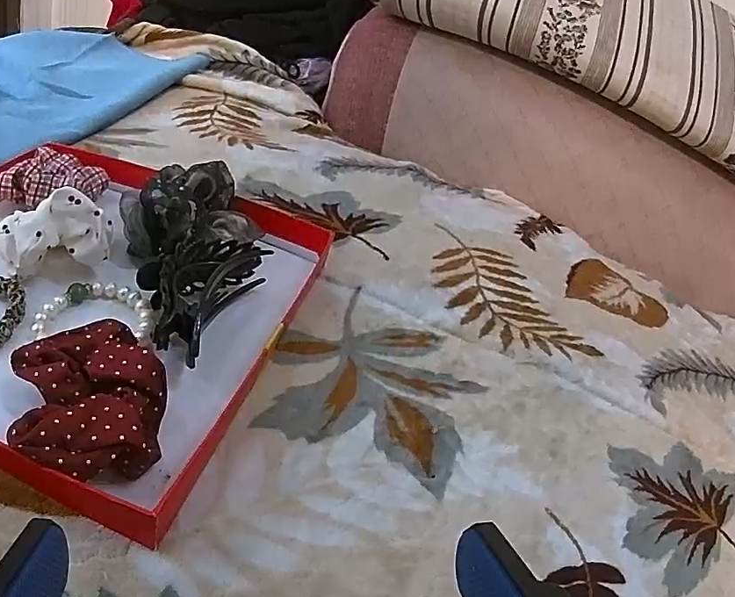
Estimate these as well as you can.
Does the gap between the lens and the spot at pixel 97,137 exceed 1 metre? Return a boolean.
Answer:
False
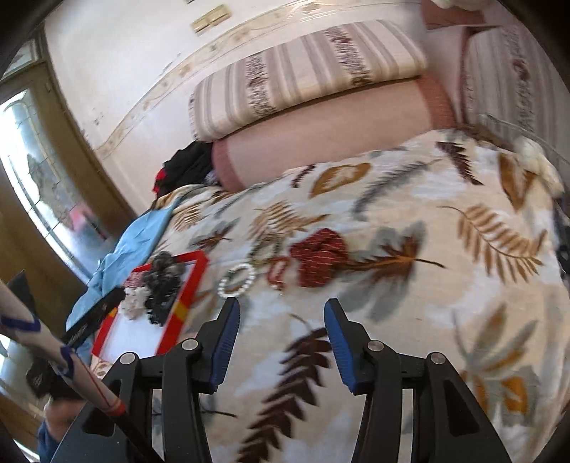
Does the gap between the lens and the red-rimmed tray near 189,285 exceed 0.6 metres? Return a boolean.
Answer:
False
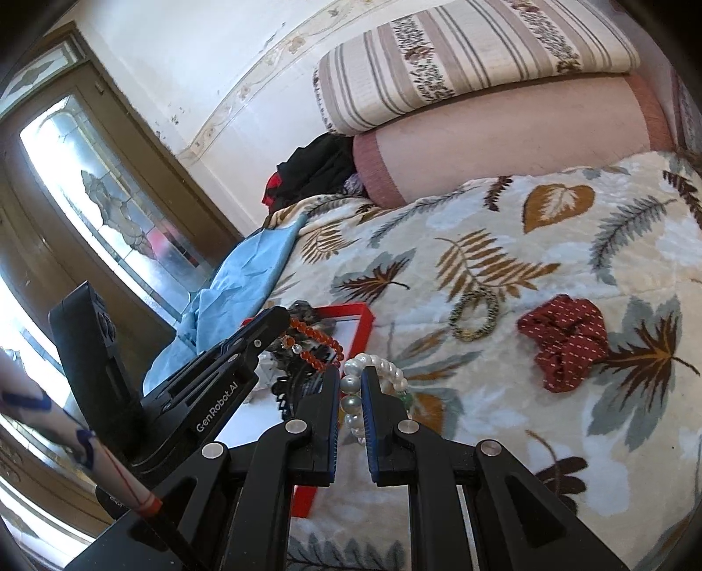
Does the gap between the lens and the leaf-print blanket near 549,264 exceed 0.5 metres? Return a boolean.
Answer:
False
